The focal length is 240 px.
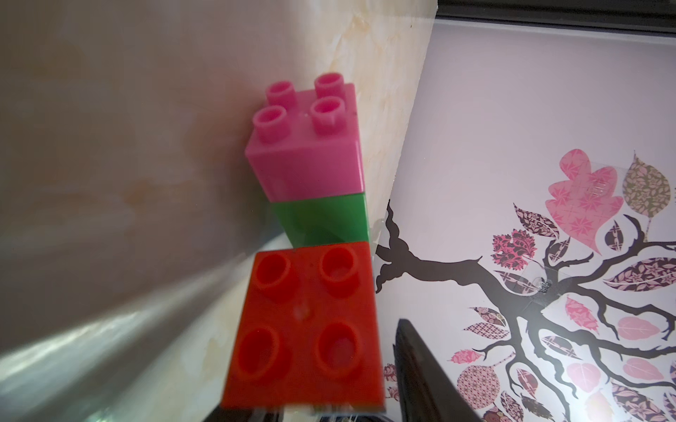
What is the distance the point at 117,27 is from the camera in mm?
43

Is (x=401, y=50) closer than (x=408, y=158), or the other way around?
(x=401, y=50)

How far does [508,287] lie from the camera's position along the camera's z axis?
533mm

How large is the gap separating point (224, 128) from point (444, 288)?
0.631 metres

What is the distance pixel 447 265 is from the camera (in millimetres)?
574

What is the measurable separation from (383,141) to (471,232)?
0.366m

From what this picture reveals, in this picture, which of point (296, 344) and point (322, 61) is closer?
point (296, 344)

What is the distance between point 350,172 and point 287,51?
51mm

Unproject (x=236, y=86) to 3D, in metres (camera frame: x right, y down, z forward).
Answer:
(-0.031, -0.033, 0.071)

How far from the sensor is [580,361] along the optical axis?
0.510 meters

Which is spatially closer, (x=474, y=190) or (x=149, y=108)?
(x=149, y=108)

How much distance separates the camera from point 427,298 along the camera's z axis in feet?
1.988

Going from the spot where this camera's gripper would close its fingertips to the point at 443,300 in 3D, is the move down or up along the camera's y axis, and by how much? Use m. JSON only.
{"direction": "down", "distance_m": 0.179}

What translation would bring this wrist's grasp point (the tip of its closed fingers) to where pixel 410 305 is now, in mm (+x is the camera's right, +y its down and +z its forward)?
(185, 206, 531)

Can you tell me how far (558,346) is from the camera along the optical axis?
519 millimetres

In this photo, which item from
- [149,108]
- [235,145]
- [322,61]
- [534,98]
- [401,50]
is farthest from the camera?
[534,98]

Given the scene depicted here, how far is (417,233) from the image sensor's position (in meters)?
0.584

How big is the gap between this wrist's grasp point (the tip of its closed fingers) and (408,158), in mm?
511

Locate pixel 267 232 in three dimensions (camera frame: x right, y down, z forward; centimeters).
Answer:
(-3.5, 1.3, 11.1)

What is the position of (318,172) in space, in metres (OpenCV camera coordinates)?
(-0.007, -0.009, 0.074)

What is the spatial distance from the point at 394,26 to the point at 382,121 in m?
0.083

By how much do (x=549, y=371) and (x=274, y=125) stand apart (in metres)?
0.779

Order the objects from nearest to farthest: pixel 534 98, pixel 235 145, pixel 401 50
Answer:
pixel 235 145 → pixel 401 50 → pixel 534 98

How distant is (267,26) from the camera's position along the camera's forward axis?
76mm

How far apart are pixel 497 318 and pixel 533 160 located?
1.132ft

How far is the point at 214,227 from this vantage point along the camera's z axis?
80 millimetres

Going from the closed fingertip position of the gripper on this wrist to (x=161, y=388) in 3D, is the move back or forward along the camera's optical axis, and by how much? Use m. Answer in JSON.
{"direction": "back", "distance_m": 0.017}
